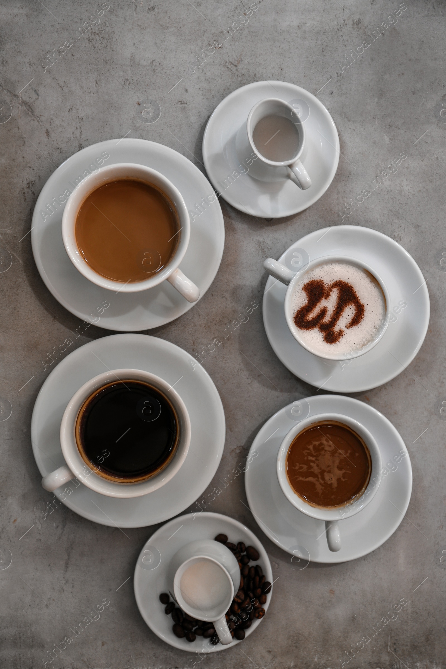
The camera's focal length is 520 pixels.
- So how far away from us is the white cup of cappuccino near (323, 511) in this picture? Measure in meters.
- 0.436 m.
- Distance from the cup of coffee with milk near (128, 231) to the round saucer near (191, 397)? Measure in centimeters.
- 15.2 cm.
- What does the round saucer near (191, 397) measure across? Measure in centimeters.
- 16.7 cm.
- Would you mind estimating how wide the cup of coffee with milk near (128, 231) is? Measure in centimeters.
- 10.3 cm.
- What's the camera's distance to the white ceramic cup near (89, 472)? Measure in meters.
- 0.413 m.
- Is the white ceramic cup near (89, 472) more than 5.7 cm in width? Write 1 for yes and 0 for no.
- 1
